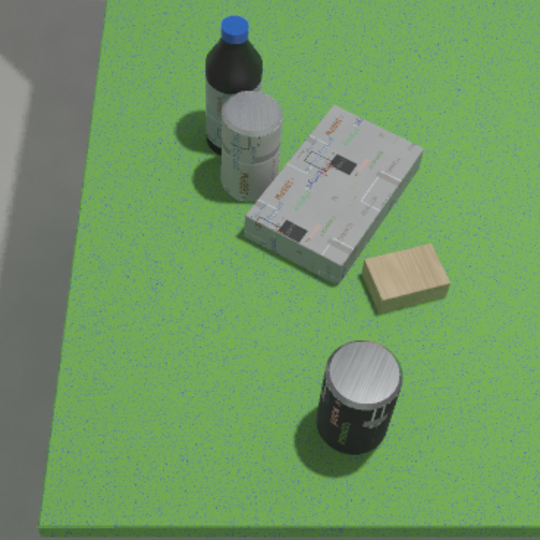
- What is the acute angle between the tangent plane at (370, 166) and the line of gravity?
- approximately 90°
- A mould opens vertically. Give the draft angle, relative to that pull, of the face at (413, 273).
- approximately 90°
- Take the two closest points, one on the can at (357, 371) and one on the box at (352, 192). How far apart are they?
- approximately 13.1 centimetres
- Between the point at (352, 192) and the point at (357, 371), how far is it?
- approximately 27.8 centimetres
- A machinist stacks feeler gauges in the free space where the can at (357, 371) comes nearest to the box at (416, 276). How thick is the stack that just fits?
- approximately 9.9 centimetres
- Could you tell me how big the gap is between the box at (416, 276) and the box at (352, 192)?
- approximately 1.4 centimetres
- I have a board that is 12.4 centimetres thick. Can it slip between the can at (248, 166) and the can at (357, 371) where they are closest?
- yes
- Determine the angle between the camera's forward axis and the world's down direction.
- approximately 34°
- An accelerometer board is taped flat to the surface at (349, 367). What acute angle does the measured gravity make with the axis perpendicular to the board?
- approximately 0°
